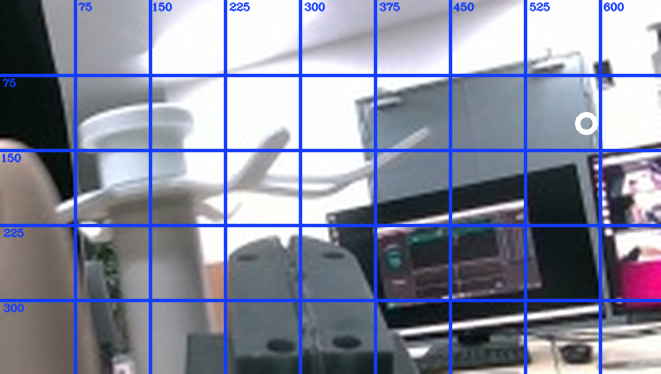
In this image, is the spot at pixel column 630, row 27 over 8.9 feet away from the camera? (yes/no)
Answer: yes
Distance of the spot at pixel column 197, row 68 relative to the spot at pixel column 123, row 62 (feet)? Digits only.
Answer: 1.7
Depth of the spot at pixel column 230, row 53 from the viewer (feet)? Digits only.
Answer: 15.1
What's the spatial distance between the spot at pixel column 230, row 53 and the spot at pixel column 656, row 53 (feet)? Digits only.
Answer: 8.1
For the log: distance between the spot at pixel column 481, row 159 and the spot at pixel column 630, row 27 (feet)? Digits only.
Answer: 3.6
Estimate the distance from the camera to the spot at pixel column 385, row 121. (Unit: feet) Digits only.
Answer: 14.3
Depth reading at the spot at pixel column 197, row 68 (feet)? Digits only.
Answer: 15.5
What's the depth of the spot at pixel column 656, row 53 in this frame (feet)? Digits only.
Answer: 14.1
